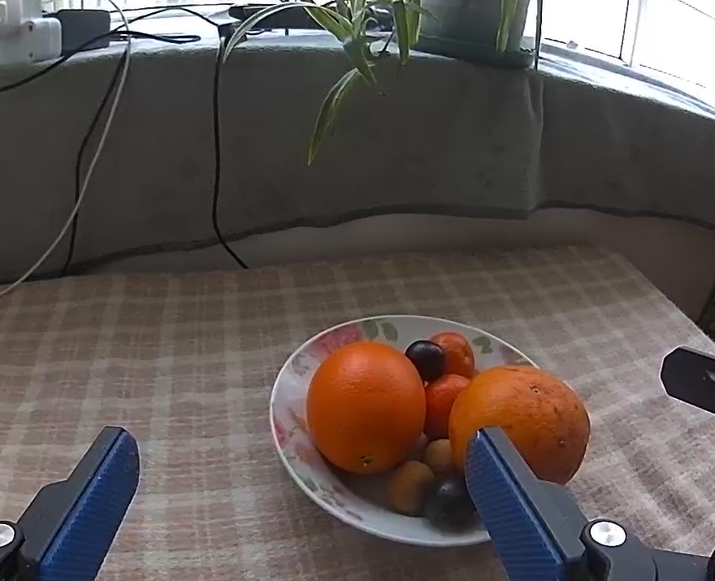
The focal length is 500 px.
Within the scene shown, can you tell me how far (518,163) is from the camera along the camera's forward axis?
0.457 m

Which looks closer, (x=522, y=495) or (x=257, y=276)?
(x=522, y=495)

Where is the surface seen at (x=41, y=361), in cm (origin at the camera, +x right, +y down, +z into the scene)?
(-23.0, 5.2, 31.0)

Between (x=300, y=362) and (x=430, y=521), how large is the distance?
4.97 inches

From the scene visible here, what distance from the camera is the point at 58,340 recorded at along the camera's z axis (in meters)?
0.332

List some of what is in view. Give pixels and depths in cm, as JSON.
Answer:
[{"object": "flowered white bowl", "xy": [292, 409], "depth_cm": 27.5}, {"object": "checked tablecloth", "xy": [69, 343], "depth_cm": 33.0}]

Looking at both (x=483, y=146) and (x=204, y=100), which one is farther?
(x=483, y=146)

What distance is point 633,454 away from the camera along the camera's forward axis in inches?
11.51

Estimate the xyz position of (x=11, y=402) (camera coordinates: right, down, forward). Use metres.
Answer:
(-0.231, 0.076, 0.273)

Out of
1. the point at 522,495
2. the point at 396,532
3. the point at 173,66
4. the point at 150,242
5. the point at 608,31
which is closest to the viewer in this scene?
the point at 522,495

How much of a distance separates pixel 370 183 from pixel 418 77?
0.359 feet

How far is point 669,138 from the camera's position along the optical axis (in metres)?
0.525

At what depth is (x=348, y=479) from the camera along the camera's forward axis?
0.822 ft

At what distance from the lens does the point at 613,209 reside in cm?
55.7

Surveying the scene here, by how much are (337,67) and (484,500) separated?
1.240ft

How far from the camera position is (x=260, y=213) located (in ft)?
1.464

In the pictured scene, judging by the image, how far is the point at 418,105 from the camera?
16.82 inches

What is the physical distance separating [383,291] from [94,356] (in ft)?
0.799
